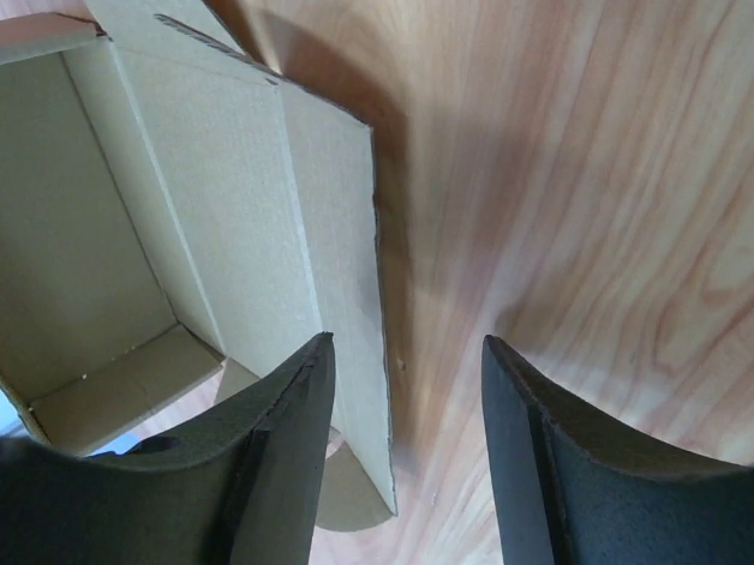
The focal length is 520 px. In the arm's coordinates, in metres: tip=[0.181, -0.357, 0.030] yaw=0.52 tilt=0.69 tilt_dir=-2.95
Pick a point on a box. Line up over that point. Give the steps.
Box: pixel (136, 214)
Spot straight below the gripper: (442, 311)
Gap right in the image: about -0.189 m
Gap up in the image: about -0.036 m, after correcting for the viewing angle (in raw pixels, the point is above the landing spot)
Image right, in the arm's axes = (cos(yaw), sin(yaw)) = (cos(0.52), sin(0.52)) = (0.868, 0.497)
Image up, in the arm's axes = (-sin(yaw), cos(yaw)) = (-0.497, 0.868)
Move = gap right * image right + gap up * image up = -0.189 * (0.868, 0.497) + (-0.036) * (-0.497, 0.868) = (-0.146, -0.125) m
Goal = tip + move = (0.181, -0.357) + (-0.146, -0.125) = (0.035, -0.482) m
Distance to move = sqrt((-0.146)^2 + (-0.125)^2) = 0.192 m
Lined up already (within 0.02 m)? 0.192 >= 0.02, so no
